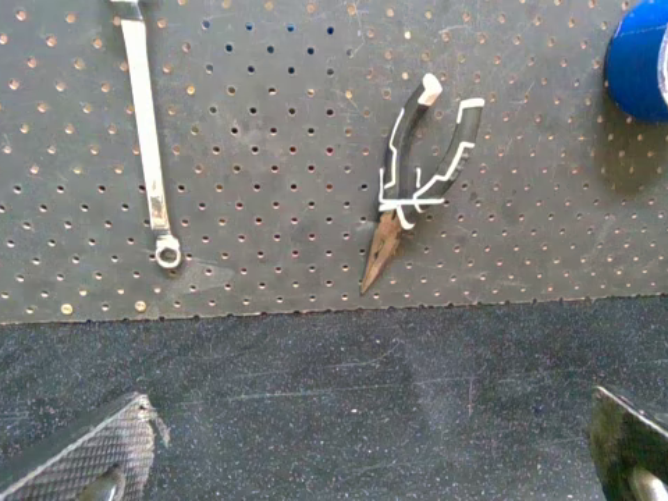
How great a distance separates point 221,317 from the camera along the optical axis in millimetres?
359

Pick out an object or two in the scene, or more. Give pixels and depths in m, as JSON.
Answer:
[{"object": "pliers", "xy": [411, 181], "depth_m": 0.336}]

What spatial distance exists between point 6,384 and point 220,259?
0.505 feet

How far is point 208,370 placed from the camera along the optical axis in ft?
1.021

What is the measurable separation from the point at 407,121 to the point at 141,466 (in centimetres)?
27.4

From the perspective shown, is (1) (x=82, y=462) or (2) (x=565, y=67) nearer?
(1) (x=82, y=462)

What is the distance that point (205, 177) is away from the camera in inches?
12.56

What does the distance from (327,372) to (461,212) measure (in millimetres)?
158

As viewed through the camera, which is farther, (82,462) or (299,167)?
(299,167)

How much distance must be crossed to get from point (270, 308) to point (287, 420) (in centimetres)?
10.6

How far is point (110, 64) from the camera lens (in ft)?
0.942

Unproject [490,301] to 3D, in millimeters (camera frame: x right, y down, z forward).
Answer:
(135, 44, 380)

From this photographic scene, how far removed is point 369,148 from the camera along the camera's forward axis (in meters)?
0.322

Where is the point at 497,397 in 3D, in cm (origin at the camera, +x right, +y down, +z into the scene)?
(10.9, 9.8, 29.4)

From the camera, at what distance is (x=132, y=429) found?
89 mm

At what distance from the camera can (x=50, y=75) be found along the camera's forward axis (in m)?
0.287

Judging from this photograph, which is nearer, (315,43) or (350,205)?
(315,43)

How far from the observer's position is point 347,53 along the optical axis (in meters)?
0.298
